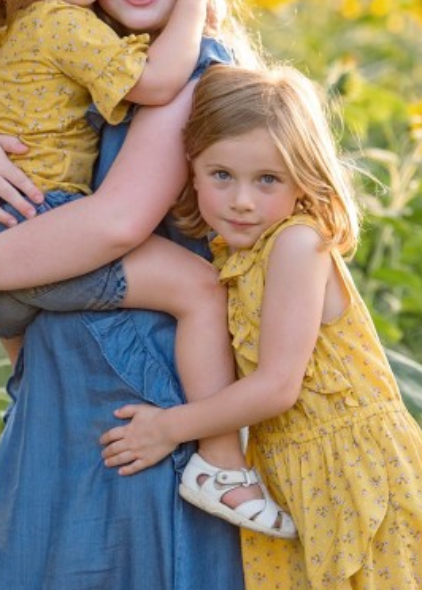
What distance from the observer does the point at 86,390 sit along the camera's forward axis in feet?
14.8

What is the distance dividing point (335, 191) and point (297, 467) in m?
0.35

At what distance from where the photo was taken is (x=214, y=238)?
15.0 ft

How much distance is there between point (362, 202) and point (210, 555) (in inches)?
58.8

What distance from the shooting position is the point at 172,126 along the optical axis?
14.3ft

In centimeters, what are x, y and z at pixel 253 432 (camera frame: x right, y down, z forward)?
(6, 18, 457)

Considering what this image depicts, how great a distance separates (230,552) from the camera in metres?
4.56

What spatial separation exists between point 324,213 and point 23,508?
56 centimetres

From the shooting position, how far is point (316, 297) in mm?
4276

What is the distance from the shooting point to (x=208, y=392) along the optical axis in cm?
440

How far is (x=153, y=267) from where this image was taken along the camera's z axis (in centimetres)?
439

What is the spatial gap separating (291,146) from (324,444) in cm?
39

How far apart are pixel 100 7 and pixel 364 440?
0.68 m

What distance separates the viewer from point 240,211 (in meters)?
4.31

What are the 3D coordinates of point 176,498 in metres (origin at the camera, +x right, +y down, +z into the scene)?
(-0.04, 0.26, 4.47)

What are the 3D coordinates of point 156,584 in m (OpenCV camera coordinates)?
(-0.07, 0.37, 4.47)

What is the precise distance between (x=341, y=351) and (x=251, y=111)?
13.9 inches

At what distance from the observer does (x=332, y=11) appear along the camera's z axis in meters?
11.6
